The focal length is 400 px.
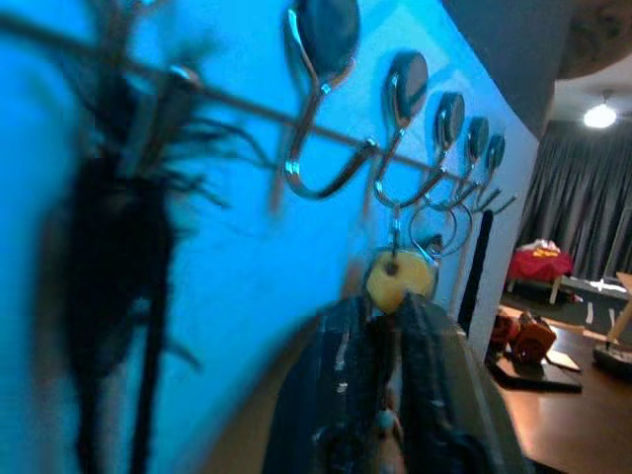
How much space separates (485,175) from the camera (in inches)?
8.29

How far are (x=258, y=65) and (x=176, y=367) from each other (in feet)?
0.189

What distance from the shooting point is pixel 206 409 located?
8.6 cm

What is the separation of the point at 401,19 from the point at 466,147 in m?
0.081

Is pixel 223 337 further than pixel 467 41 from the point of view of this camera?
No

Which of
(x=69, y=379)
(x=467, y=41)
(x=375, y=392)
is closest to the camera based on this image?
(x=69, y=379)

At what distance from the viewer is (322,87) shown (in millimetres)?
81

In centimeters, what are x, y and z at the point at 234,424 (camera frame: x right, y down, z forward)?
(-2.0, 4.4, 9.5)

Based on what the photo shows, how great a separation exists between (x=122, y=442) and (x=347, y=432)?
4.0cm

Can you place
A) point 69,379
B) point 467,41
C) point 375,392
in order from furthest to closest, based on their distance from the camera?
point 467,41 → point 375,392 → point 69,379

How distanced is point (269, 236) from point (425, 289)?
47 mm

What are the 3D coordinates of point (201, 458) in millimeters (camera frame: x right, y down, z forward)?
(-26, 50, 90)

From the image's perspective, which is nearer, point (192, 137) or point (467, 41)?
point (192, 137)

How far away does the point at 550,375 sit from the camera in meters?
0.695

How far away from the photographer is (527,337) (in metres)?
0.735

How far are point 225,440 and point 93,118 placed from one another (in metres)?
0.077

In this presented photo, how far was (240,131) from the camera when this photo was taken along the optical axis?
0.072 meters

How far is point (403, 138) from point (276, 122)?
2.25 inches

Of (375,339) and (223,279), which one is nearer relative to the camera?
(223,279)

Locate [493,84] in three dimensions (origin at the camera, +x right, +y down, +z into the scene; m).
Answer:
(0.085, -0.075, 0.196)

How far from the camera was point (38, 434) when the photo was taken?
61 mm

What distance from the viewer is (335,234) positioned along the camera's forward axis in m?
0.109

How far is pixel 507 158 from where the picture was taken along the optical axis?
0.806ft
